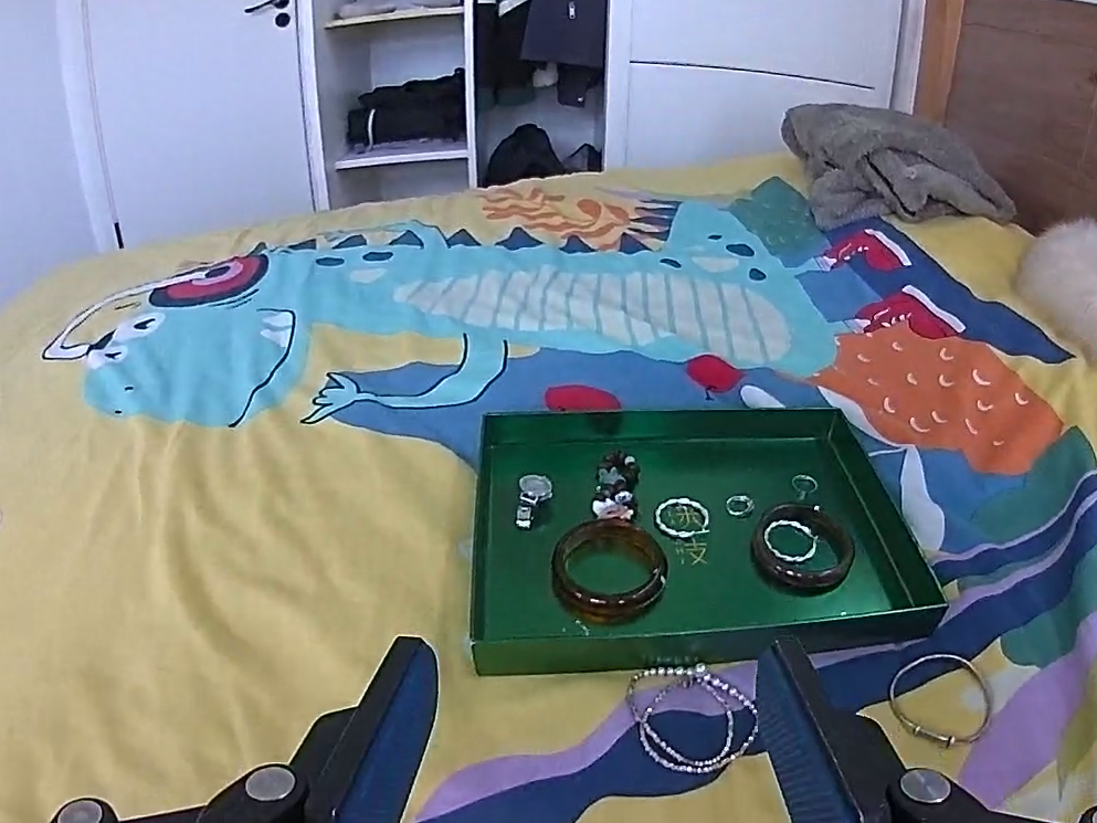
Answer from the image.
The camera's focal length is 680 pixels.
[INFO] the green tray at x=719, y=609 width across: 0.311 m
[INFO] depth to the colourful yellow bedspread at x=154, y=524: 0.456 m
